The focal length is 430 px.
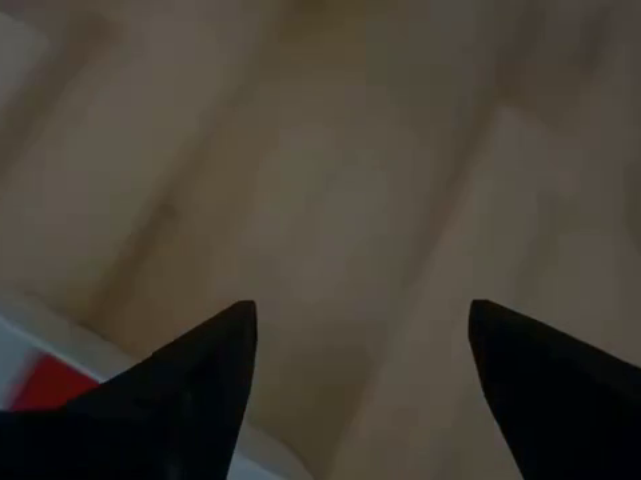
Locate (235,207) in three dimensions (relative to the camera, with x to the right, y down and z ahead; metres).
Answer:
(-0.043, -0.017, 0.222)

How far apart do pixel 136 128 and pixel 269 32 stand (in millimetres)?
91

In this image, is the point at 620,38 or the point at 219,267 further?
the point at 620,38

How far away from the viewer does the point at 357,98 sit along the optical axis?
244 mm

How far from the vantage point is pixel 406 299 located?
226mm

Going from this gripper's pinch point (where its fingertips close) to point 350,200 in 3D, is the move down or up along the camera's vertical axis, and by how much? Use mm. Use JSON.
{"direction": "up", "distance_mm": 41}

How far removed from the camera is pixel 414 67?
25.2 centimetres

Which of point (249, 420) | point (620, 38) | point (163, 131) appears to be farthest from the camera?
point (620, 38)

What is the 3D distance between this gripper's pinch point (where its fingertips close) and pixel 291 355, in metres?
0.112

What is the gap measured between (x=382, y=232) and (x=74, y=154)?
0.529 ft

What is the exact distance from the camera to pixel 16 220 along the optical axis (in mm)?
206

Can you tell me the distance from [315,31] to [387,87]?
5.2 cm

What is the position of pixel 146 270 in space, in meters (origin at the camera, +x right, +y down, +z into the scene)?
(-0.084, 0.015, 0.210)

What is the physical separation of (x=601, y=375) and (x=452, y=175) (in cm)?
19.0

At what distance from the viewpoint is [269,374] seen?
0.686 ft

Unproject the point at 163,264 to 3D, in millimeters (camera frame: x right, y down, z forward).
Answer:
(-77, 12, 212)

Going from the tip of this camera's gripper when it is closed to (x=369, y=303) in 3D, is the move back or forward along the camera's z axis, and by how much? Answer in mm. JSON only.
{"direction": "forward", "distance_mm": 113}

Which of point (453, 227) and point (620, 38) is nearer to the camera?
point (453, 227)

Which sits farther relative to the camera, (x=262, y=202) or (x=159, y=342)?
(x=262, y=202)

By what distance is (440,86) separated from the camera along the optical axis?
0.253 m

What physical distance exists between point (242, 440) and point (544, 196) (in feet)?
0.687

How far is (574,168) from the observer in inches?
10.05

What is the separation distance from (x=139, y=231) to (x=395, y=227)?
131 mm

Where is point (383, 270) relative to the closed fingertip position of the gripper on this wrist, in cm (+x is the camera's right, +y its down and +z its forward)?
(2.2, -0.4, 11.8)

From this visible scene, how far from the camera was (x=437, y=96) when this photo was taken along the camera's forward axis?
0.251 meters

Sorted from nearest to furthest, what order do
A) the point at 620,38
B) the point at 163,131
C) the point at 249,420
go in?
the point at 249,420
the point at 163,131
the point at 620,38

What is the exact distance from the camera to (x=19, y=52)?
222mm
